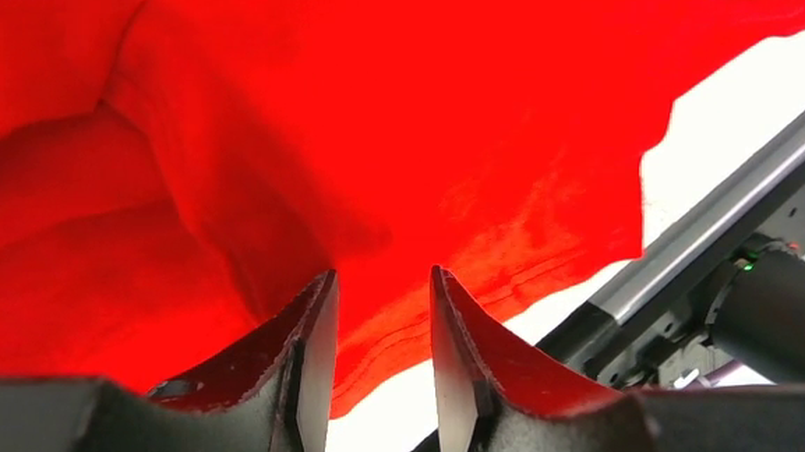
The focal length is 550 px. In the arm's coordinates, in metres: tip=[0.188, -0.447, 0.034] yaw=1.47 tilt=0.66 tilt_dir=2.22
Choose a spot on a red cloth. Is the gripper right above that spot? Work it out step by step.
Red cloth: at (216, 91)
Going straight down, the gripper lands at: (359, 263)
Gap right in the picture ≈ -0.035 m
Gap up in the picture ≈ 0.054 m
Picture right, in the arm's axes = (cos(yaw), sin(yaw)) = (cos(1.47), sin(1.47)) = (0.101, 0.995)
Picture up, in the arm's axes = (-sin(yaw), cos(yaw)) = (-0.995, 0.101)
Move = gap right * picture right + gap up * picture up = -0.035 * (0.101, 0.995) + 0.054 * (-0.995, 0.101) = (-0.057, -0.029) m
Goal = tip + move = (0.188, -0.447) + (-0.057, -0.029) = (0.131, -0.476) m
Distance to move = sqrt((-0.057)^2 + (-0.029)^2) = 0.064 m
Lined up (within 0.02 m)? 0.064 >= 0.02, so no
